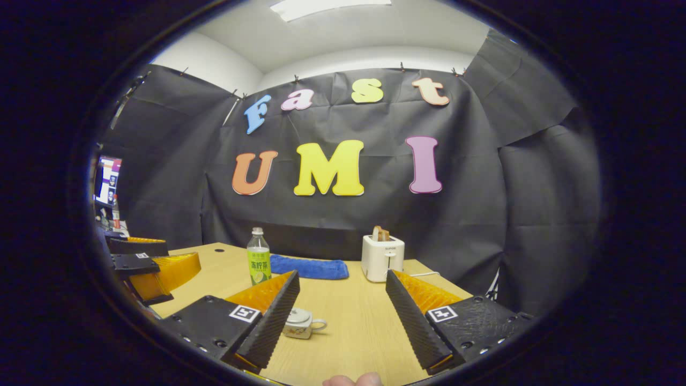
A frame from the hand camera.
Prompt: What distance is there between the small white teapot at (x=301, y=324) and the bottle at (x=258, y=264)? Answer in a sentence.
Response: The direct distance between the small white teapot at (x=301, y=324) and the bottle at (x=258, y=264) works out to 225 mm.

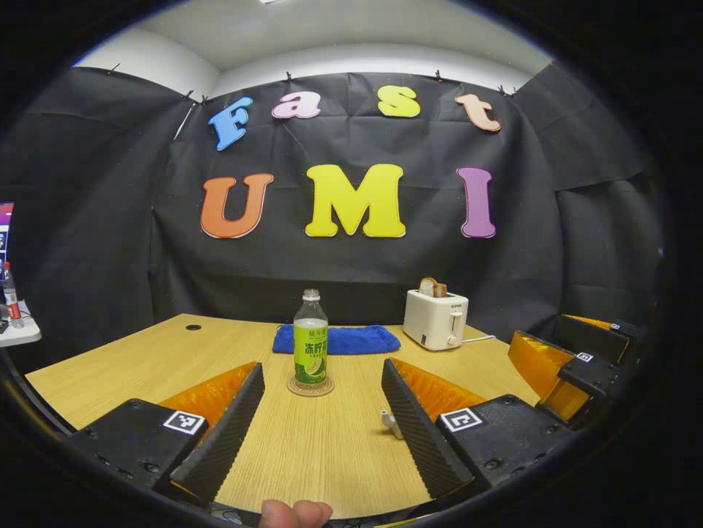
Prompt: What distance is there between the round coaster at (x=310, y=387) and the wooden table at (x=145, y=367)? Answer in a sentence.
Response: The direct distance between the round coaster at (x=310, y=387) and the wooden table at (x=145, y=367) works out to 330 mm.

